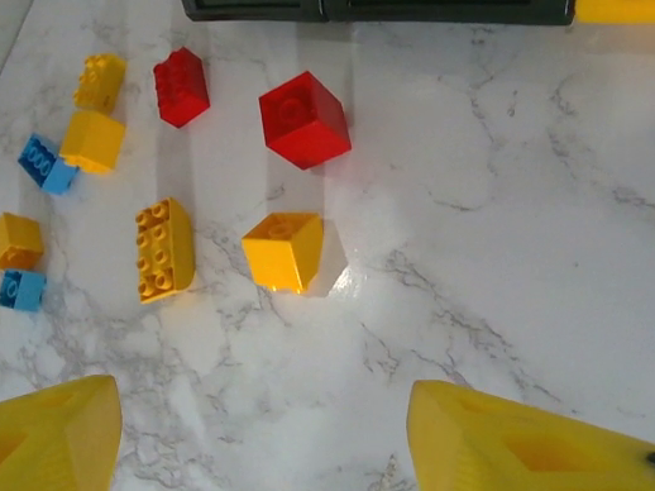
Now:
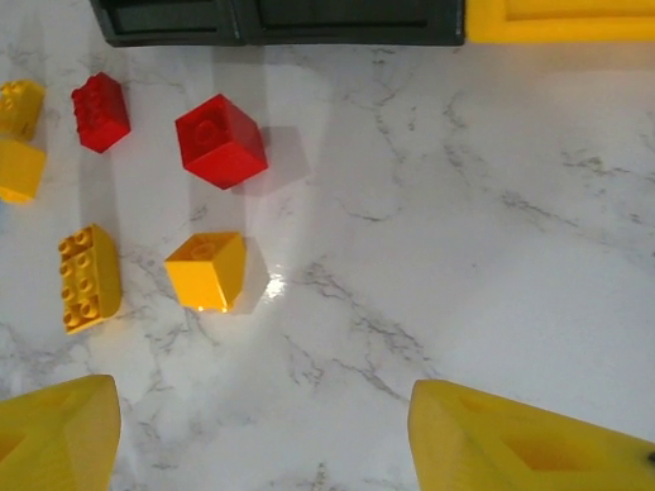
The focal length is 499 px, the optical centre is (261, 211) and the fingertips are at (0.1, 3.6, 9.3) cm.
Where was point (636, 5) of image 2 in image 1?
out of view
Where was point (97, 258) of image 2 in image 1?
[173, 231]
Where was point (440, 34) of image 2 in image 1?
[545, 13]
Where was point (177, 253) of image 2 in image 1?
[254, 231]
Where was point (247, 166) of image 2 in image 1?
[329, 146]
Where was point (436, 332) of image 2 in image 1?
[527, 331]
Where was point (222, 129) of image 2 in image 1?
[308, 107]
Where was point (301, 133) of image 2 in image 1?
[389, 115]
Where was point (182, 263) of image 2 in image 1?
[259, 242]
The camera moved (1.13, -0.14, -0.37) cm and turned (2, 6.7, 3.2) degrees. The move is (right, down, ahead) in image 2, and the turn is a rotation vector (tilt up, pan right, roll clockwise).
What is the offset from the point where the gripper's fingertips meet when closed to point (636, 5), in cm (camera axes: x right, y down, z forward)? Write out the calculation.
In image 1: out of view, so can't triangulate
Estimated depth ≈ 17.7 cm
Right of the camera ≈ 13.5 cm
Down from the camera ≈ -7.4 cm
From the fingertips = (right, down, depth) − fingertips = (13.5, -7.4, 17.7) − (0.1, 3.6, 9.3) = (13.4, -11.0, 8.4) cm
Would closing now pinch that exact spot? no
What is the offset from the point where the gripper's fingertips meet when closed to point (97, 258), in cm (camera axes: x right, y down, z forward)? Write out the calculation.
In image 1: (173, 231)
Lens distortion: small
Corrected for the turn = (173, 231) rotated by (-2, -6.7, -3.2) degrees = (113, 256)
Disparity in x = 113 − 97 = 16 px
Pixels from centre = 113 − 261 = -148 px
Depth = (focal length × move right − pixels from centre × move ahead) / disparity = (499 × 1.13 − (-148) × (-0.37)) / 16 = (563.87 − 54.76) / 16 = 509.11 / 16 = 31.8 cm
Right of the camera = (x − centre x) × depth / focal length = (97 − 261) × 31.8 / 499 = -10.5 cm
Down from the camera = (y − centre y) × depth / focal length = (258 − 211) × 31.8 / 499 = 3.0 cm
From the fingertips = (right, down, depth) − fingertips = (-10.5, 3.0, 31.8) − (0.1, 3.6, 9.3) = (-10.6, -0.6, 22.5) cm
Would closing now pinch that exact spot? no
